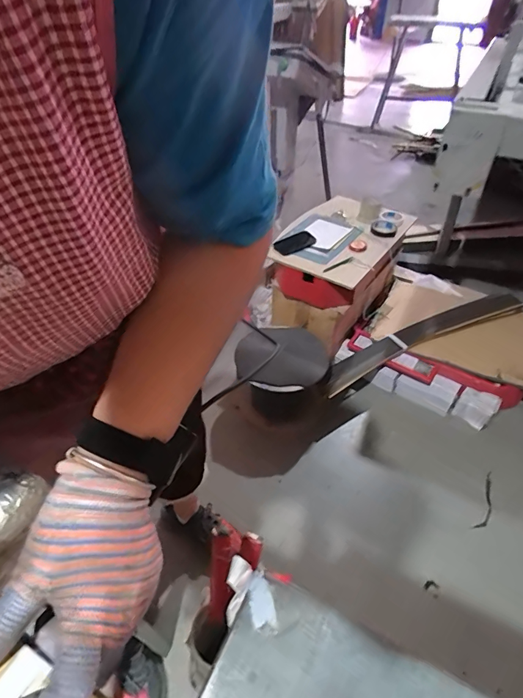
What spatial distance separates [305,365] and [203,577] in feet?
2.18

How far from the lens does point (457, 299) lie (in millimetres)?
1862

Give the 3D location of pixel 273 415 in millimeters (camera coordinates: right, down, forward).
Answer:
(42, 233, 1439)

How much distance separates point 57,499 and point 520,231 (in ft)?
9.28

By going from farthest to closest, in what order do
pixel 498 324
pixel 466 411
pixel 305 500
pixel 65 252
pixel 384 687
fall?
pixel 498 324 > pixel 466 411 > pixel 305 500 > pixel 384 687 > pixel 65 252

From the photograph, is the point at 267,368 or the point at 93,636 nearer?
the point at 93,636

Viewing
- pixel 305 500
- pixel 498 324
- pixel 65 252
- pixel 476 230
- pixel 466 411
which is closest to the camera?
pixel 65 252

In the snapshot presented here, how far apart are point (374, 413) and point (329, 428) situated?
0.671 feet

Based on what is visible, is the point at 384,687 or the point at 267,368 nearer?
the point at 384,687

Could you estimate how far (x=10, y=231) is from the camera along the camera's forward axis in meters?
0.19

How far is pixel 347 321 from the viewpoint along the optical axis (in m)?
1.56

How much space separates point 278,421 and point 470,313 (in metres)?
0.96

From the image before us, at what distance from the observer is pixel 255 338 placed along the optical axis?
1.27 metres

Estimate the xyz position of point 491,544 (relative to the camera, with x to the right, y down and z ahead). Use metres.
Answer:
(0.727, 0.619, 1.294)

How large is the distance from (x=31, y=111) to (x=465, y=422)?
1.55 m

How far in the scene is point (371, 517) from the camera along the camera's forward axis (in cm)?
115.9

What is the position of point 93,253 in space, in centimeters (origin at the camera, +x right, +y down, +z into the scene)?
(-8.9, -5.1, 21.6)

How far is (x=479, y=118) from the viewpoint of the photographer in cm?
130.3

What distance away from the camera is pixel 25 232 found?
19.6cm

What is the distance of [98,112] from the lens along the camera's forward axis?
0.17m

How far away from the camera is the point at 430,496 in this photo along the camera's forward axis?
53.98 inches

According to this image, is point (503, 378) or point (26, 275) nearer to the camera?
point (26, 275)

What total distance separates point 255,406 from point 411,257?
1337mm
